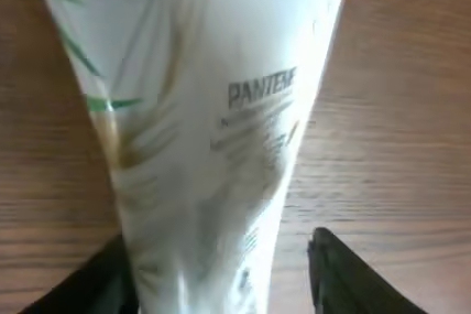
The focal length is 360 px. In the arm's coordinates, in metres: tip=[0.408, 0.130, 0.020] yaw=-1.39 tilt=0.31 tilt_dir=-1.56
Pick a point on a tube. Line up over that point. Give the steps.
Tube: pixel (195, 0)
Where the gripper would land: (199, 183)
Error right in the picture ~ -0.002 m
Error up in the picture ~ 0.059 m
Picture right, in the arm's axes = (cos(yaw), sin(yaw)) = (cos(-1.39), sin(-1.39)) = (0.180, -0.984)
Picture up, in the arm's axes = (-sin(yaw), cos(yaw)) = (0.984, 0.180)
Move = error right * picture right + error up * picture up = -0.002 * (0.180, -0.984) + 0.059 * (0.984, 0.180) = (0.058, 0.013) m
Goal = tip + move = (0.408, 0.130) + (0.058, 0.013) = (0.466, 0.143) m
Distance to move = sqrt(0.058**2 + 0.013**2) = 0.059 m
Lined up before the move (within 0.02 m)? 0.059 >= 0.02, so no
